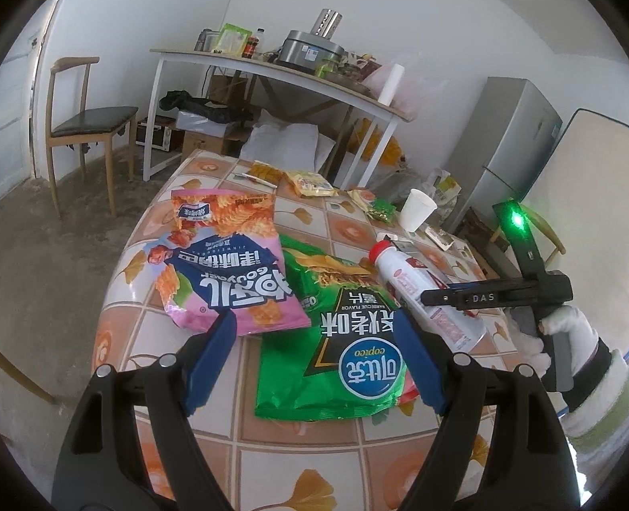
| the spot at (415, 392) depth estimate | 7.9 inches |
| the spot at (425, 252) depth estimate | 19.2 inches |
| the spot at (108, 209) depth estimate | 32.1 inches |
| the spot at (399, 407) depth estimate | 7.6 inches |
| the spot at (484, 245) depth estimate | 39.2 inches |
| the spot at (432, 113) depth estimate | 69.1 inches |
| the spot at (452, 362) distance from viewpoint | 2.8 inches |
